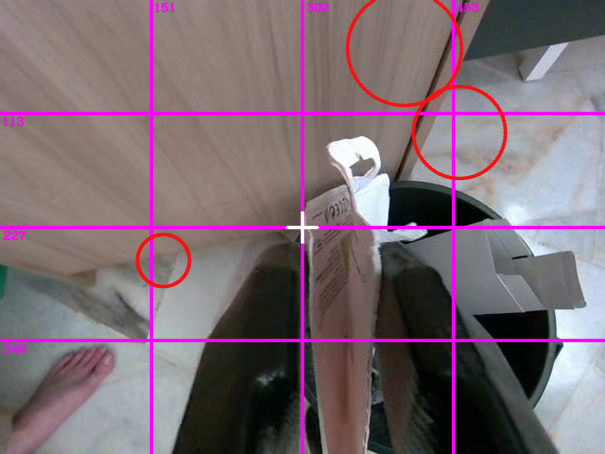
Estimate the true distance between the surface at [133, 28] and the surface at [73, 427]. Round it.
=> Approx. 69 centimetres.
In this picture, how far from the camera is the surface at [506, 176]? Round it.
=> Approx. 78 centimetres.
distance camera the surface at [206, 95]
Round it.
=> Approx. 31 centimetres.
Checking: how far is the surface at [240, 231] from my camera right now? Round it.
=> Approx. 63 centimetres.
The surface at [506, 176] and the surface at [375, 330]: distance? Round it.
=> Approx. 80 centimetres.
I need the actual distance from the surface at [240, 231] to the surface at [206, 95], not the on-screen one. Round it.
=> Approx. 34 centimetres.
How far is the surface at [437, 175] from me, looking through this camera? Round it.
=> Approx. 78 centimetres.
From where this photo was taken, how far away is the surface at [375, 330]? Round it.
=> Approx. 9 centimetres.
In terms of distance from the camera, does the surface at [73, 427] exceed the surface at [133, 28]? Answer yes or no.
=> Yes.
